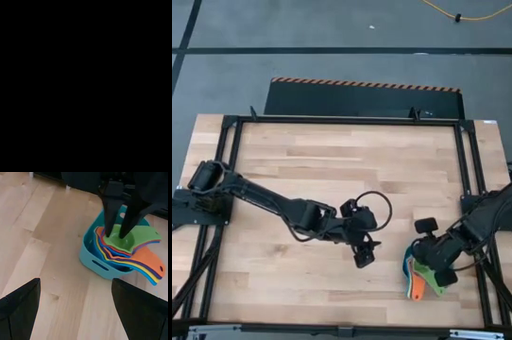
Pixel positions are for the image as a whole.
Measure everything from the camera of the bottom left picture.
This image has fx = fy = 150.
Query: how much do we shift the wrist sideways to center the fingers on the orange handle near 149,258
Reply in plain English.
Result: It's 5.4 inches to the right.
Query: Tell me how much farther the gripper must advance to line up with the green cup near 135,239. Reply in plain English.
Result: Roughly 6.4 inches.
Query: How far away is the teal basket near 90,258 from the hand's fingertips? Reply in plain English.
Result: That's about 6.7 inches.
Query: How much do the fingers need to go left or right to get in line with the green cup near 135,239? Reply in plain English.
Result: 4.6 inches to the right.
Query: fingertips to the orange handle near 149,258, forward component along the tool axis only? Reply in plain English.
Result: Still 5.6 inches.
